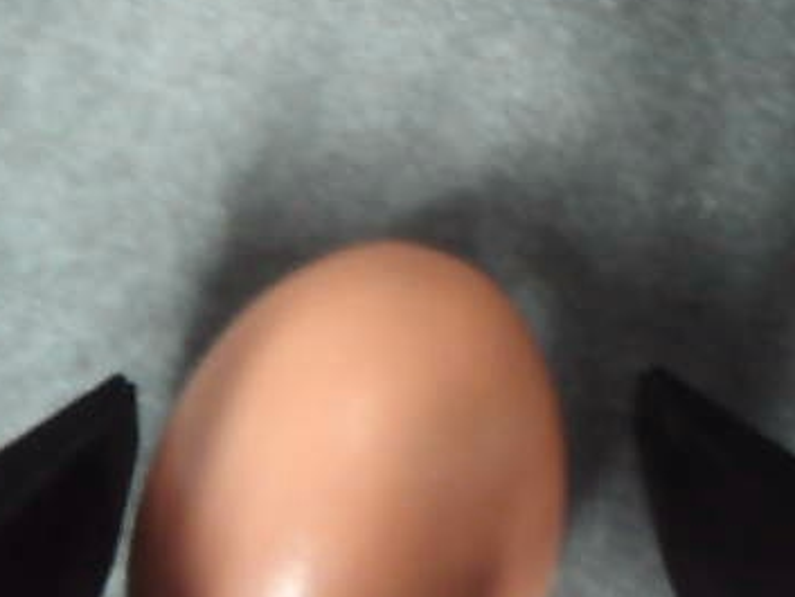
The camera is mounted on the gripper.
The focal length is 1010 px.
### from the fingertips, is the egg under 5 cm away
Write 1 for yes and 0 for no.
1

